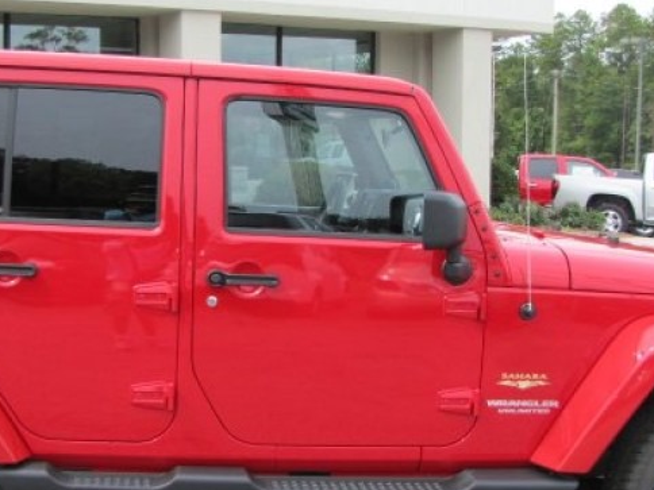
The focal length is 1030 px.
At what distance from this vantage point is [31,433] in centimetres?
350

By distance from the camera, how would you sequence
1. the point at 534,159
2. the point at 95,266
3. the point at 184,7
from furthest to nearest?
1. the point at 184,7
2. the point at 534,159
3. the point at 95,266

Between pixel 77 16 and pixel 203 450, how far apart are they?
519 inches

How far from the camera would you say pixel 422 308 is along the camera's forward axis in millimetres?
3622

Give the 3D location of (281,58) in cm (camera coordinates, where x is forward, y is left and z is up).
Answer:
(1693, 75, 303)

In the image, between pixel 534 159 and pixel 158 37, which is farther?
pixel 158 37

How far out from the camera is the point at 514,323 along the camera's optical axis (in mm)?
3677

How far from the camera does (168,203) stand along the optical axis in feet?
11.5

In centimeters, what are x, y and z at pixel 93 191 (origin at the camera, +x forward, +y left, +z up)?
(351, 80, 19)

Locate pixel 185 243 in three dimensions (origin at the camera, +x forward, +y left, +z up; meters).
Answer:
(3.50, 0.48, 0.00)

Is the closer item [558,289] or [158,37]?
[558,289]

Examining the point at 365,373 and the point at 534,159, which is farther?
the point at 534,159

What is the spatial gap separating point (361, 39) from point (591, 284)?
14.4 m

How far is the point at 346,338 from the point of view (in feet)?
11.8

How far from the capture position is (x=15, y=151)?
11.4 ft

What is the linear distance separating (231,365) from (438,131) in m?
1.11

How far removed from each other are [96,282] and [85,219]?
22cm

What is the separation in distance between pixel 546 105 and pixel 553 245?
1.69 meters

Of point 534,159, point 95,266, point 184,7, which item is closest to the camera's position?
point 95,266

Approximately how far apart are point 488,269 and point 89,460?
155cm

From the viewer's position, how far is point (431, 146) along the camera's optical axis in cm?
373

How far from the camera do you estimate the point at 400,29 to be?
57.1ft

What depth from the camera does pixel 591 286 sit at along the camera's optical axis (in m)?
3.76
